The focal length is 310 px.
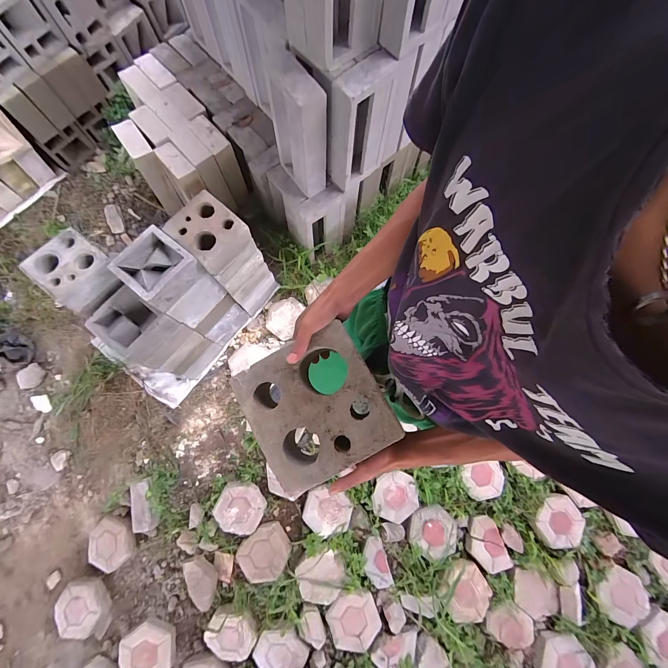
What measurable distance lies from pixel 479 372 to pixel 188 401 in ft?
4.627

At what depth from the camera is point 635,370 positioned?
5.47 inches

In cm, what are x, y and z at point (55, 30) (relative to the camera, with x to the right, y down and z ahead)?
(-112.3, -122.2, 124.3)

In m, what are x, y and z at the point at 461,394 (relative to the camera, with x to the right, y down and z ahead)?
(0.147, 0.069, 0.356)

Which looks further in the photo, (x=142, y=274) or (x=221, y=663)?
(x=221, y=663)

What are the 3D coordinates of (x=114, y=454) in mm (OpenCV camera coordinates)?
(-979, 538, 1376)

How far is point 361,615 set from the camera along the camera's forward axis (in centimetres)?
120.0

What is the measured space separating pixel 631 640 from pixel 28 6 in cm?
324.7

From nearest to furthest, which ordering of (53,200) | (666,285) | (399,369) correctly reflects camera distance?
(666,285) < (399,369) < (53,200)

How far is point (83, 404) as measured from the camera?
55.17 inches

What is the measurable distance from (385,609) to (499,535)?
0.545 metres

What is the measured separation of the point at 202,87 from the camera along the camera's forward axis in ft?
4.375

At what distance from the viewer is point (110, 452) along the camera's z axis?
1388mm

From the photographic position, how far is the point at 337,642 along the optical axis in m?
1.190

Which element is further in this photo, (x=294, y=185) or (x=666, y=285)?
(x=294, y=185)

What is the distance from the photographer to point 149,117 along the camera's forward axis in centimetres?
129.2

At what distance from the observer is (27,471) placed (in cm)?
140.7

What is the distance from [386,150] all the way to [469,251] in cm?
123.0

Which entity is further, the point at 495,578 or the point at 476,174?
the point at 495,578

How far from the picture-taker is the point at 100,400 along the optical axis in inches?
55.12

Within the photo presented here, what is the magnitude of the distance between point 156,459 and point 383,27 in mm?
1753

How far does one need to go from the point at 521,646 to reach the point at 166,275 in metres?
1.881

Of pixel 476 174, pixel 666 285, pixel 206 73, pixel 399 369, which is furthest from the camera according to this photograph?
pixel 206 73
